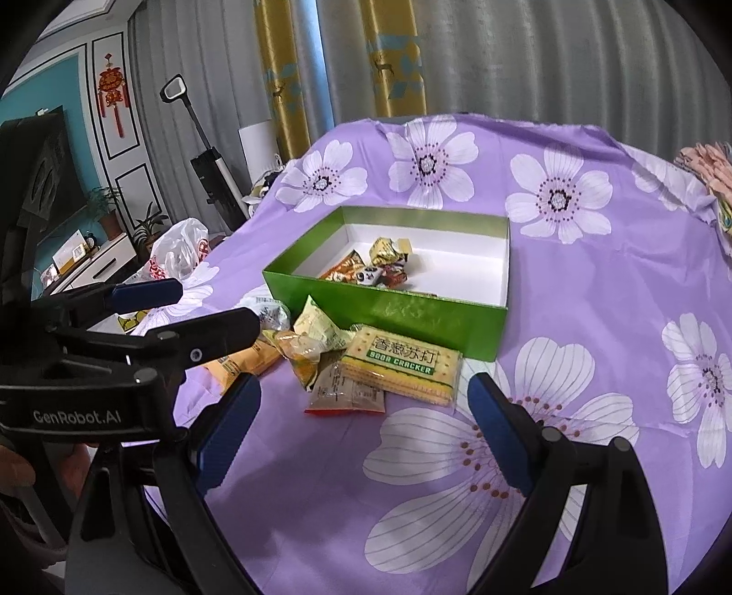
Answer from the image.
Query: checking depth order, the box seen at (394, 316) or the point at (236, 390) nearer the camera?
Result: Of the point at (236, 390) and the box seen at (394, 316), the one nearer the lens is the point at (236, 390).
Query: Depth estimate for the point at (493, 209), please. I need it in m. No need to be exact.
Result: From where the picture was taken, the point at (493, 209) is about 0.53 m away.
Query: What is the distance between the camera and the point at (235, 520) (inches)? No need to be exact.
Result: Measured from the camera, the point at (235, 520) is 6 in away.
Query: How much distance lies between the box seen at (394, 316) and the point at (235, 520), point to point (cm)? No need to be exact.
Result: In the real scene, the box seen at (394, 316) and the point at (235, 520) are separated by 24 cm, point to point.
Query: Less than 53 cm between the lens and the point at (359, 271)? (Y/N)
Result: Y
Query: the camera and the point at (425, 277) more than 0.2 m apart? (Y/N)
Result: Y
